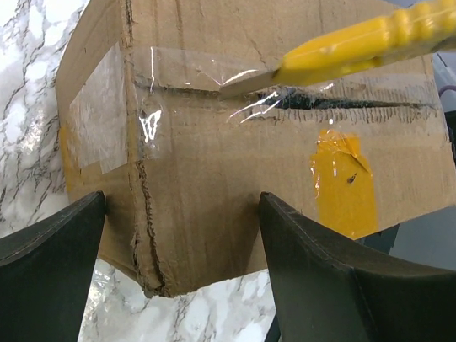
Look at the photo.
(1) Is the gripper lined up with the box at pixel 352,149 to within 4 centimetres? Write 1 for yes and 0 for no.
Solution: 0
(2) how far left-right is the yellow sticker at pixel 340,170 relative to the hand
I need it in cm. Roughly is fine. Write numbers in words.
Solution: Nine centimetres right
(3) Along the line the hand is pointing, how far ahead of the fingertips does the yellow sticker at pixel 340,170 lie in cm? Roughly is fine. Write numbers in words.
Solution: Three centimetres
(4) How far is the yellow-handled cutter from the end of the gripper fingers in cm? Roughly is fine. Write numbers in words.
Solution: Eleven centimetres
(5) Advance the TCP 11 centimetres along its approach direction: would it remain short of the box? Write 1 for yes and 0 for no.
Solution: 0
